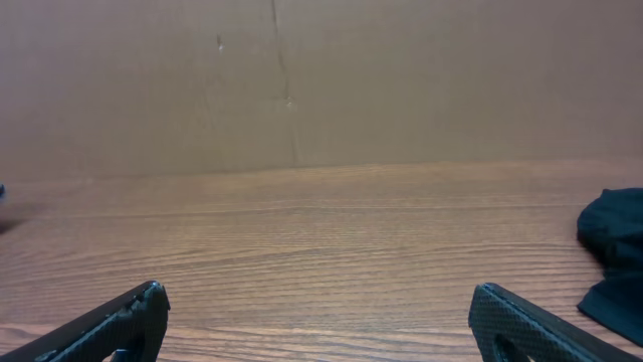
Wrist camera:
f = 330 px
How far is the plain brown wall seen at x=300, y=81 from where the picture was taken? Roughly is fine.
about 57 centimetres

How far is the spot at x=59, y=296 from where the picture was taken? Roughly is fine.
about 38 centimetres

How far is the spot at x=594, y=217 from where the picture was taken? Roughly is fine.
about 38 centimetres

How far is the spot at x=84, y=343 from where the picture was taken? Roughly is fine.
about 6 centimetres

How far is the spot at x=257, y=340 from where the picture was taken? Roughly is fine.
about 30 centimetres

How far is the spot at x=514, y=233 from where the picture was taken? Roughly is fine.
about 40 centimetres

